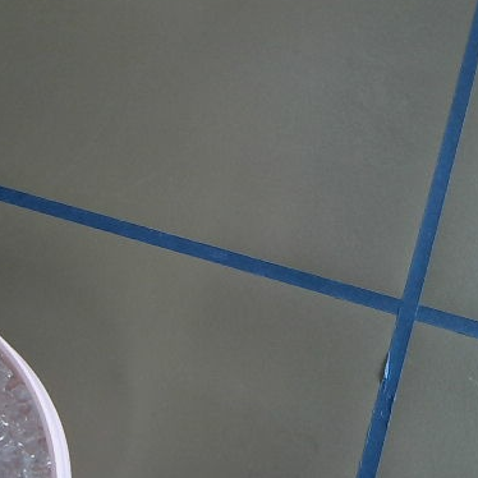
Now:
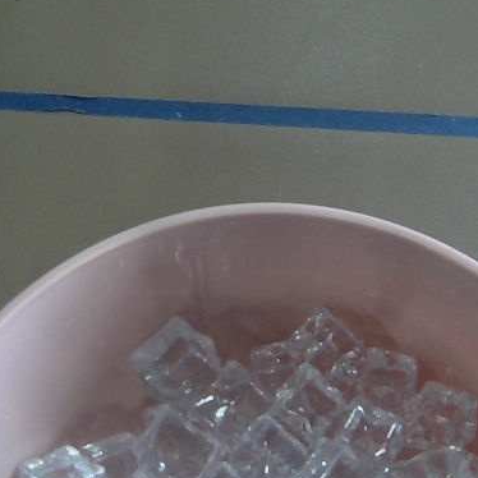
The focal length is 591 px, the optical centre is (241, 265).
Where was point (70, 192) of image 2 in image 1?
out of view
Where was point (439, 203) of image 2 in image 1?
[130, 292]
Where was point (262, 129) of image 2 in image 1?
[31, 213]
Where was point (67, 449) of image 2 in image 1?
out of view
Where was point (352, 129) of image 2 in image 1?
[91, 226]
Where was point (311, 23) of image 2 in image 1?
[88, 142]
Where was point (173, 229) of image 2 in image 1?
out of view
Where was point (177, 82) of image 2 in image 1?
out of view
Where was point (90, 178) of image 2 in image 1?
out of view
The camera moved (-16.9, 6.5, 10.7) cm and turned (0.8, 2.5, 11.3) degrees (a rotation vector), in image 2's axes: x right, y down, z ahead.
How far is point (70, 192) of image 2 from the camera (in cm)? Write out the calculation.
In image 1: out of view, so can't triangulate
Depth by eye: about 27.6 cm
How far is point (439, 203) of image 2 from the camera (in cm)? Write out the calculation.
In image 1: (130, 292)
Lens distortion: small
Without the rotation = (130, 292) rotated by (-0.8, -2.5, -11.3) degrees = (111, 325)
Parallax in x = 111 - 439 = -328 px
Pixels from centre = 111 - 241 = -130 px
Depth = (focal length * move right - pixels from centre * move ahead) / parallax = (591 * (-16.9) - (-130) * 10.7) / (-328) = (-9987.9 - (-1391)) / (-328) = -8596.9 / (-328) = 26.2 cm
